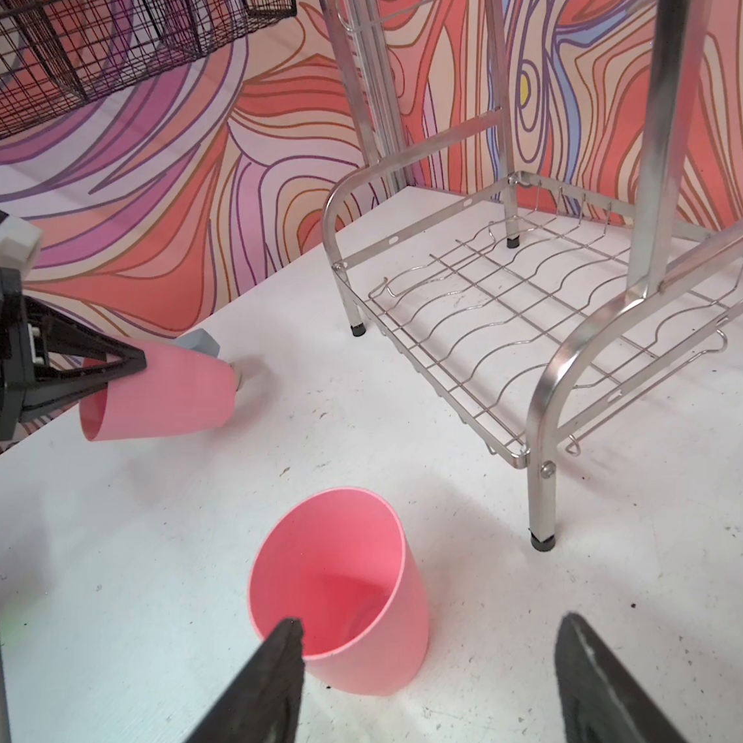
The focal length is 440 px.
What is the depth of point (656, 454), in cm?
32.3
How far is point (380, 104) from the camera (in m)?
0.738
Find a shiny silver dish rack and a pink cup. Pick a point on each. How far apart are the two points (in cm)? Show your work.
Shiny silver dish rack: pixel (558, 362), depth ~ 21.3 cm
Pink cup: pixel (170, 399), depth ~ 35.7 cm
Offset in the image plane ~ 27.1 cm
Depth offset = 35.7 - 21.3 = 14.4 cm
Total distance = sqrt(offset in the image plane**2 + depth offset**2) = sqrt(27.1**2 + 14.4**2) = 30.7 cm
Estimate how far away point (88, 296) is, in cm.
57.4
